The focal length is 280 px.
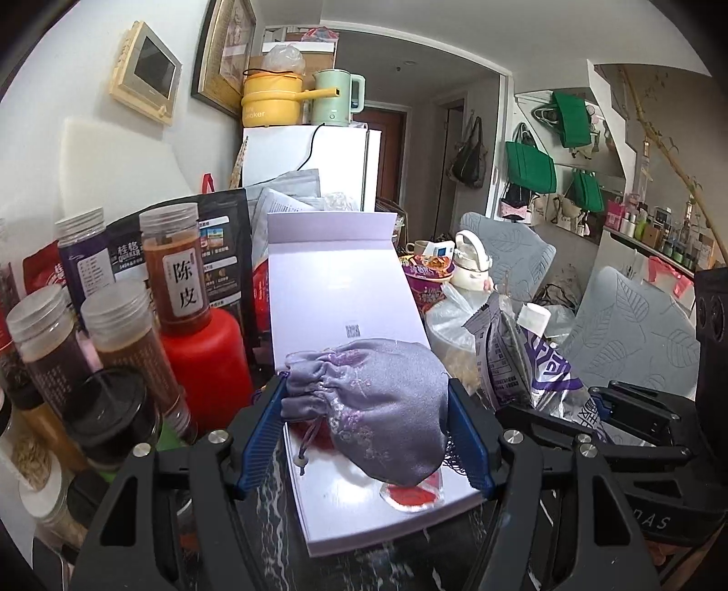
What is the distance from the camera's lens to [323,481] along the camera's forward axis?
0.872ft

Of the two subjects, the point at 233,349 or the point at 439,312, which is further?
the point at 439,312

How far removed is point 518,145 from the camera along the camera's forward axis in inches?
58.41

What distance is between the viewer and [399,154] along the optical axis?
3586 mm

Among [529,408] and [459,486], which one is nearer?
[529,408]

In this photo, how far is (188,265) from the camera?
21.0cm

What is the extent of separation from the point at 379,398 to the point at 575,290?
7.300 feet

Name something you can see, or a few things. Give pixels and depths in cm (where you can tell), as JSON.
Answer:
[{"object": "snack bag", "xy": [533, 363], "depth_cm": 11.3}, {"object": "red bottle", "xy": [210, 358], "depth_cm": 23.2}, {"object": "lilac satin drawstring pouch", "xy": [373, 409], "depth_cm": 9.1}, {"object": "pale lilac gift box", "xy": [337, 281], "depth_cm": 43.7}, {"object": "dark marble tabletop", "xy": [373, 568]}]

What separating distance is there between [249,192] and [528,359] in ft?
2.030

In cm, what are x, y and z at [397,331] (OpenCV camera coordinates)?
(5.2, 3.5, 41.2)

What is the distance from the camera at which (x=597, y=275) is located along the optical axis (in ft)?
1.809

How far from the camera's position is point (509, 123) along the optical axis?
1507mm

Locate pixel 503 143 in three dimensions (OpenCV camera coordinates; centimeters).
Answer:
(102.9, -119.5, 158.9)

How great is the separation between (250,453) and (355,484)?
250mm

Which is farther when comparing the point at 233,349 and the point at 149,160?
the point at 149,160

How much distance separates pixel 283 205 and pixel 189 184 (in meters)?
0.324

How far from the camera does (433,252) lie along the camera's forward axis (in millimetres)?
746

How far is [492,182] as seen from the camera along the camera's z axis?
1.745 metres
